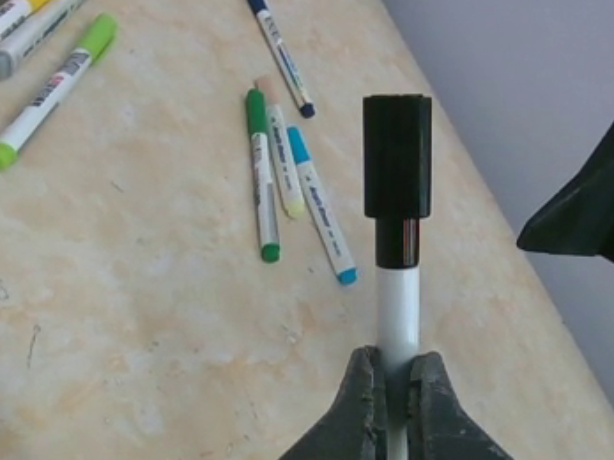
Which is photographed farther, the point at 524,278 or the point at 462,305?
the point at 524,278

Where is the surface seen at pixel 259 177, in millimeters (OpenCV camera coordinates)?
(-28, -32, 441)

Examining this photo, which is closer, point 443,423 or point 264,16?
point 443,423

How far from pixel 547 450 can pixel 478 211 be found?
27.2 cm

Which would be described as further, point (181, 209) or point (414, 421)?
point (181, 209)

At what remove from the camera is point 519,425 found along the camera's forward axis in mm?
526

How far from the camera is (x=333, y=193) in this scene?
51.1 cm

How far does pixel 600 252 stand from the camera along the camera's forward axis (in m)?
0.323

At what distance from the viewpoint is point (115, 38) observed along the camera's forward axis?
1.391 feet

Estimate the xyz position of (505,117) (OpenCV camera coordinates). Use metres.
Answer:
(0.239, -0.136, 0.822)

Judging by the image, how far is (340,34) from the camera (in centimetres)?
70.0

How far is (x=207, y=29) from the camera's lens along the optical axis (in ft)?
1.670

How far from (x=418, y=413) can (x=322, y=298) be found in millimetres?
327

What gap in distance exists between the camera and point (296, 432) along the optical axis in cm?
34.8

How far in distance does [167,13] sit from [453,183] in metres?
0.346

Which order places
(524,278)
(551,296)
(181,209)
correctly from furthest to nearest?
1. (551,296)
2. (524,278)
3. (181,209)

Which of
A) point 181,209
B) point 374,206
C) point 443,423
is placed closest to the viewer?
point 443,423

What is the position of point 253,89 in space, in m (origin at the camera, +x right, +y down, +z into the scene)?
(-0.035, -0.096, 0.490)

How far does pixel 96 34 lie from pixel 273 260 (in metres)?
0.154

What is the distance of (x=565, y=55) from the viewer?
2.555 feet

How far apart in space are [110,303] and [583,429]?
48.0 centimetres

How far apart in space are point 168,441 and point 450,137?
22.46 inches

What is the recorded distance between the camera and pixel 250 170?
450mm
